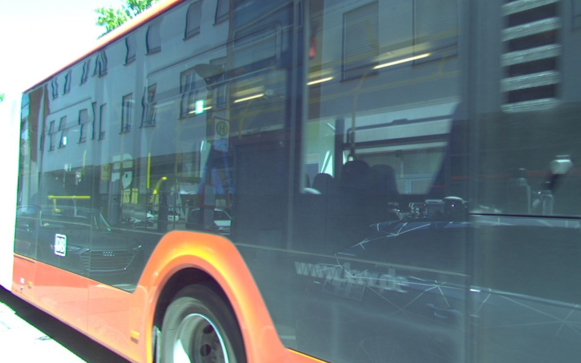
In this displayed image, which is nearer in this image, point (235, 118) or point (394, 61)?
point (394, 61)

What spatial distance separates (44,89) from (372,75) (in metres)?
4.68

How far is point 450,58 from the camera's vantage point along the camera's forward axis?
1.44m

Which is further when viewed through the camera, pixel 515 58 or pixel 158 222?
pixel 158 222

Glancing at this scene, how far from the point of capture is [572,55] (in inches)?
109

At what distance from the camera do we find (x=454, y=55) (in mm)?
1424

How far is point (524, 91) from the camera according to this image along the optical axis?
1.37 meters

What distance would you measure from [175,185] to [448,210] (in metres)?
2.48

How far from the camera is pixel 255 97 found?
219cm

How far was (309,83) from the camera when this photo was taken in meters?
1.90

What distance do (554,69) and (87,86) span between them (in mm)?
4069

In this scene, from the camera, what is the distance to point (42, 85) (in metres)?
5.01

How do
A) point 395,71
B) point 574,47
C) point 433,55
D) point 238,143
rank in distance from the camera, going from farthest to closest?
point 574,47 > point 238,143 > point 395,71 > point 433,55

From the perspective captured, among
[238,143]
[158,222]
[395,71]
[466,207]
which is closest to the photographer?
[395,71]

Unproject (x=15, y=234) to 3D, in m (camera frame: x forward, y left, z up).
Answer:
(5.31, 3.44, -0.65)

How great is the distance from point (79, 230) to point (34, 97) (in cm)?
238

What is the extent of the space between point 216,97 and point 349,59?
11.1ft

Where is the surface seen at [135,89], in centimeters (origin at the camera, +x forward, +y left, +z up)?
(318, 118, 68)

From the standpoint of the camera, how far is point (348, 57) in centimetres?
175

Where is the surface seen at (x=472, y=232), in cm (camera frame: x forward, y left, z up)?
(359, -169, -45)

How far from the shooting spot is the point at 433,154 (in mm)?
1454

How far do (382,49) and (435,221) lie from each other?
2.18 metres

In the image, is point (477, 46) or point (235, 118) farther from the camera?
point (235, 118)
